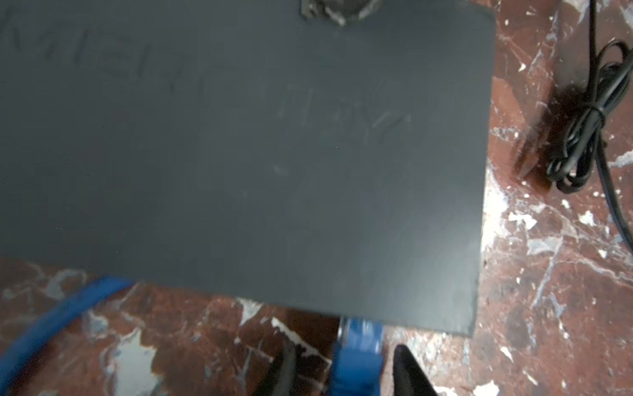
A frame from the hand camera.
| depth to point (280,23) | 0.092 metres |
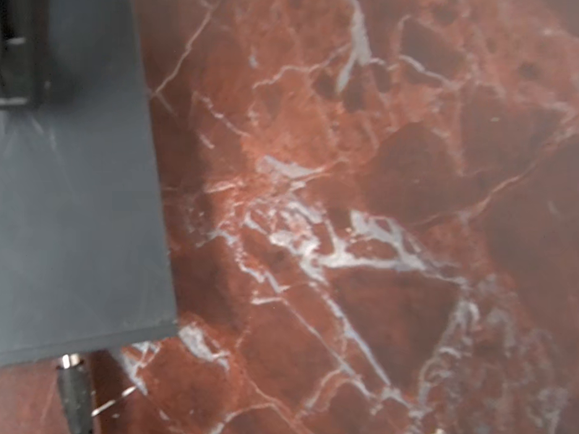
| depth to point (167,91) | 0.131 metres |
